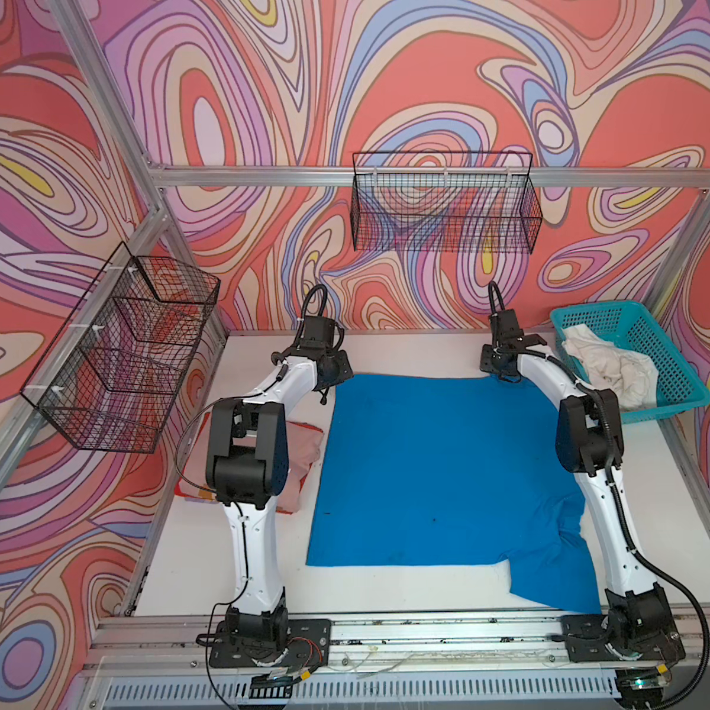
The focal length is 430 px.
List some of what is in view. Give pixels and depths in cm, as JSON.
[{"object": "aluminium left diagonal frame bar", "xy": [0, 476], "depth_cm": 56.4}, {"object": "aluminium horizontal frame bar", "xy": [351, 177], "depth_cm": 89.3}, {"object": "aluminium corner frame post", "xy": [183, 240], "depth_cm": 103.0}]
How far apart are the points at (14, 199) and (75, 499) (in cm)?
47.3
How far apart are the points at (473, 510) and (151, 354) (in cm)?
76.8
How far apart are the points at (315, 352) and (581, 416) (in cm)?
46.7
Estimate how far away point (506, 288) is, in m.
1.19
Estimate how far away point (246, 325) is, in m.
1.26
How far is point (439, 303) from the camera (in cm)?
122.5
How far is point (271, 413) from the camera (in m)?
0.57
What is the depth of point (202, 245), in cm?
105.5
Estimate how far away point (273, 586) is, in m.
0.65
